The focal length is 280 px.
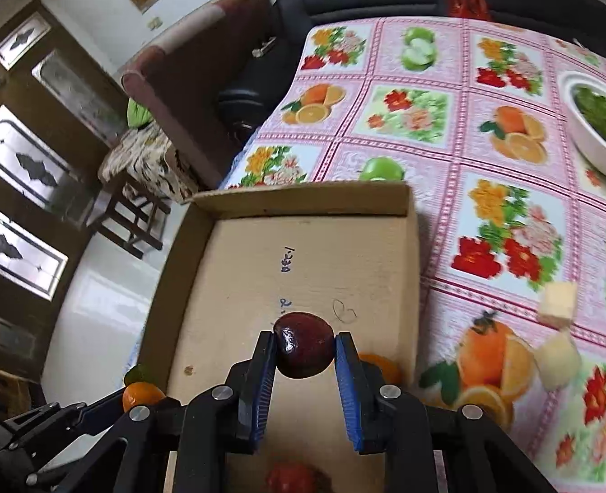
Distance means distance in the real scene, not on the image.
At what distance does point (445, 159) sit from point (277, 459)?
11.22 inches

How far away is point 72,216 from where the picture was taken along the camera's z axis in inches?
83.06

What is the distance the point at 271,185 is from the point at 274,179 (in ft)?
0.215

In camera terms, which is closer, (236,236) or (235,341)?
(235,341)

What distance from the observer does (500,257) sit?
170 mm

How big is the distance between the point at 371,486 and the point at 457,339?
115mm

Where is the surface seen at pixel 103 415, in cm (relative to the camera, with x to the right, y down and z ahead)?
(-12.7, 10.3, 11.7)

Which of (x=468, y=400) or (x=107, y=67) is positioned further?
(x=107, y=67)

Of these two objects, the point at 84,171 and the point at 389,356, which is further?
the point at 84,171

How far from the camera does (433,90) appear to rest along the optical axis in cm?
26.5

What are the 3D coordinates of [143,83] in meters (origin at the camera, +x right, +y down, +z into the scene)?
(-0.631, -0.667, 0.837)

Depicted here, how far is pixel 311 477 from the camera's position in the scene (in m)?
0.128

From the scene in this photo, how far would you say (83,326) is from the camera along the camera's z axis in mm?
1704

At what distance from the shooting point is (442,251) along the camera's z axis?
19.2 cm

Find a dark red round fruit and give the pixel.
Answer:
(304, 348)

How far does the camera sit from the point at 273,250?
0.241 meters

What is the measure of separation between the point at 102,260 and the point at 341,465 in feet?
8.410

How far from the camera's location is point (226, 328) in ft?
0.720

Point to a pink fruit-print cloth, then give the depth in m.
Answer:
(454,147), 0.227 m
